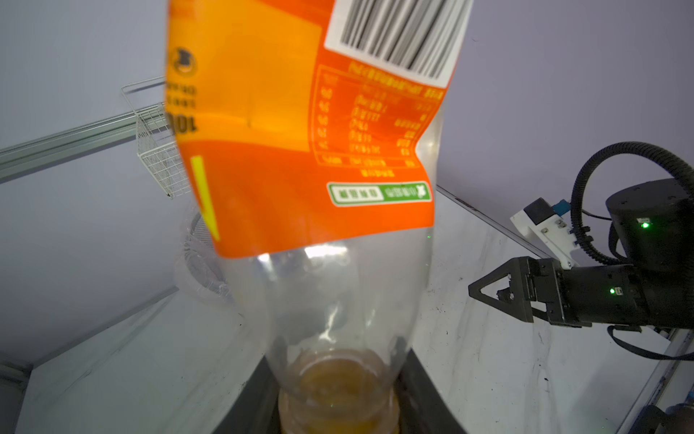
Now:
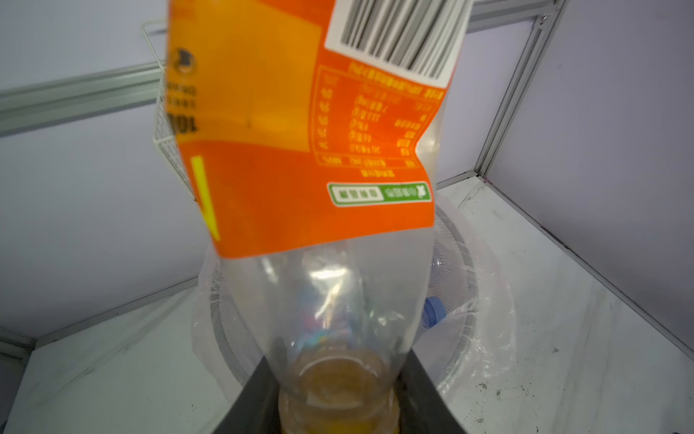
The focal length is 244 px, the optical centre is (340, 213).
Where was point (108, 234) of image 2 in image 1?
[97, 251]
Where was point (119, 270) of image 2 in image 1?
[107, 285]
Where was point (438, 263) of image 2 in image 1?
hidden
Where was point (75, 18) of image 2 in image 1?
[72, 90]
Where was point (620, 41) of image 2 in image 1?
[461, 58]
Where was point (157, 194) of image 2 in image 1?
[136, 212]
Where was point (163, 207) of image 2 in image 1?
[142, 223]
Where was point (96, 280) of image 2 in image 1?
[87, 297]
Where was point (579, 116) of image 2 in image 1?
[455, 111]
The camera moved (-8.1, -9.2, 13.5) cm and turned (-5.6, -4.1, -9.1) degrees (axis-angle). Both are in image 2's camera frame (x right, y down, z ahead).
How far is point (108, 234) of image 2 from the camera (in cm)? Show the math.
In image 1: (97, 251)
Lens distortion: small
With the camera's turn undone = (97, 251) rotated by (5.6, 4.1, 9.1) degrees = (129, 190)
Shift in y = 190 - 234 = -44 px
Pixels from centre = 190 - 213 = -23 px
Depth = (focal length × move down - pixels from centre × move ahead) / shift = (244 × (-9.2) - (-23) × 13.5) / (-44) = (-2244.8 - (-310.5)) / (-44) = -1934.3 / (-44) = 44.0 cm
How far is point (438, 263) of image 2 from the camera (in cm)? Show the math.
In image 1: hidden, so can't triangulate
Depth by eye ≈ 27.3 cm
